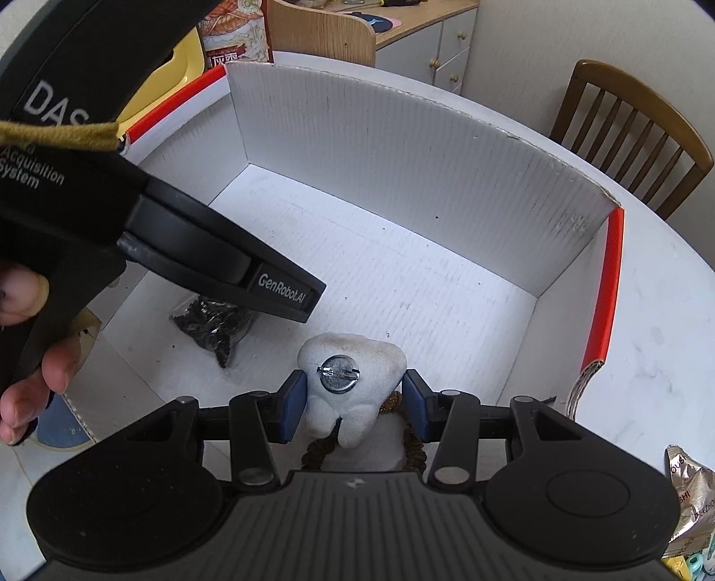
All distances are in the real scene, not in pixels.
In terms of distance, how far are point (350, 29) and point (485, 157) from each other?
35.8cm

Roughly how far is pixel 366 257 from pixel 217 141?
15.3 centimetres

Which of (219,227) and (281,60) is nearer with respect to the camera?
(219,227)

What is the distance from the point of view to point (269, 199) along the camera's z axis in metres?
0.26

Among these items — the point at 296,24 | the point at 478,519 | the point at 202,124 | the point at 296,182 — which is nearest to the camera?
the point at 478,519

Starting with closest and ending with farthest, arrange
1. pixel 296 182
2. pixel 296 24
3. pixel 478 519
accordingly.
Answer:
pixel 478 519 → pixel 296 182 → pixel 296 24

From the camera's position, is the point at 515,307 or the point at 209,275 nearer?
the point at 209,275

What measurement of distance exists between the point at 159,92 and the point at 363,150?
313 millimetres

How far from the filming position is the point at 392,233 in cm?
24.6

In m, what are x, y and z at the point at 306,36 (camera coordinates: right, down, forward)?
(-0.071, -0.395, 0.388)

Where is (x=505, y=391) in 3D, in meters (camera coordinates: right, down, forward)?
(0.094, 0.057, 0.186)

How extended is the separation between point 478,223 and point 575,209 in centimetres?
6.8

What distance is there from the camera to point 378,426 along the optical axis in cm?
18.4

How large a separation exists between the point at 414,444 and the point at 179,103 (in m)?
0.27

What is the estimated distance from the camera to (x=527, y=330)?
0.21 metres

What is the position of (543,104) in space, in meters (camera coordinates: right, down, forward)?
(0.566, -0.578, 0.757)

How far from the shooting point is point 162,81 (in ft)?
0.98

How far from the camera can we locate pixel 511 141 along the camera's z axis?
0.475 feet

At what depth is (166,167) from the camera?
0.654ft

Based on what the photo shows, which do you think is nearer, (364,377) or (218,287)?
(218,287)

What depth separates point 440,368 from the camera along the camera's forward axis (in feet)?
0.66

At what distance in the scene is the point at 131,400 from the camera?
0.14 m

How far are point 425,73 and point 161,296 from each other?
2.139ft
